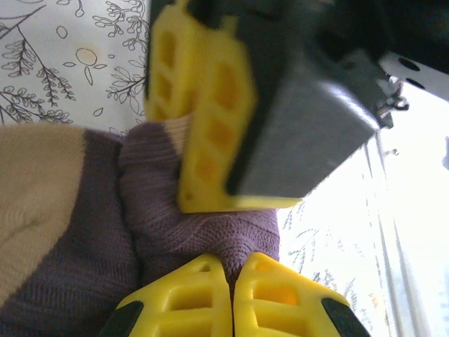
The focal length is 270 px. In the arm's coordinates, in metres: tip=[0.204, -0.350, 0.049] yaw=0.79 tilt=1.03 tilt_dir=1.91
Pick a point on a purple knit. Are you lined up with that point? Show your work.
Purple knit: pixel (175, 225)
Where the gripper would land, going straight down: (184, 275)
Offset right in the image ≈ -0.022 m
Offset up in the image ≈ 0.012 m
Image right, in the arm's axes = (cos(yaw), sin(yaw)) = (cos(0.79), sin(0.79)) = (0.704, 0.710)
Image up, in the arm's axes = (-sin(yaw), cos(yaw)) = (-0.710, 0.704)
Move = offset right × image right + offset up × image up = -0.022 × (0.704, 0.710) + 0.012 × (-0.710, 0.704) = (-0.024, -0.007) m
New position = tip + move = (0.204, -0.350) + (-0.024, -0.007) = (0.180, -0.357) m
Distance to move = √((-0.024)² + (-0.007)²) = 0.025 m
Lined up (within 0.02 m)? 0.025 ≥ 0.02, so no
